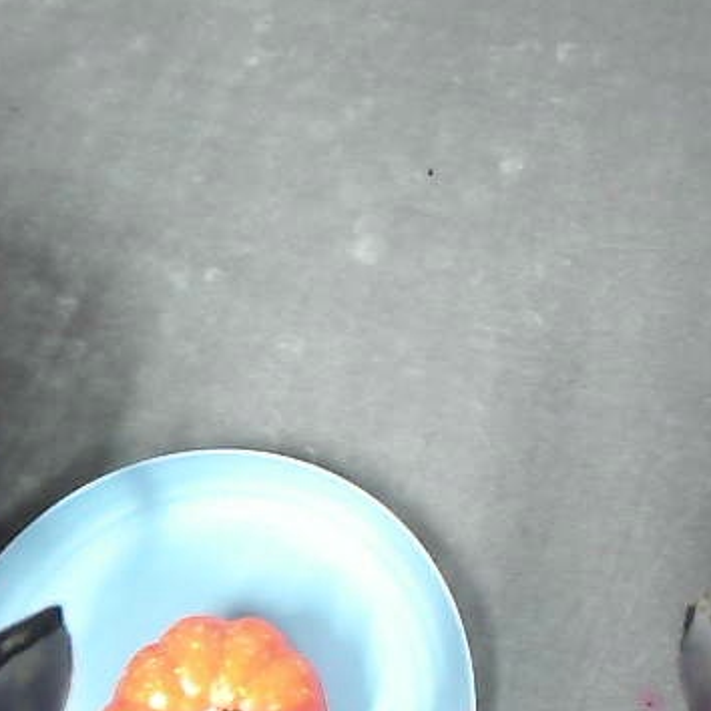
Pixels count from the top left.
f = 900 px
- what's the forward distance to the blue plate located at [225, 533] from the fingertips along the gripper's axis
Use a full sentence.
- Along the gripper's pointing direction, the blue plate located at [225, 533] lies ahead of the fingertips by 22.3cm.
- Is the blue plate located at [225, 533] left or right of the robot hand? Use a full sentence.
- To bring the tool in line with the blue plate located at [225, 533], nudge it left.
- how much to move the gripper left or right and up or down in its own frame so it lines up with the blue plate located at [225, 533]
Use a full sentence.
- In the gripper's own frame, pointing the fingers straight at the blue plate located at [225, 533] calls for a shift of 6.2cm left and 9.4cm down.
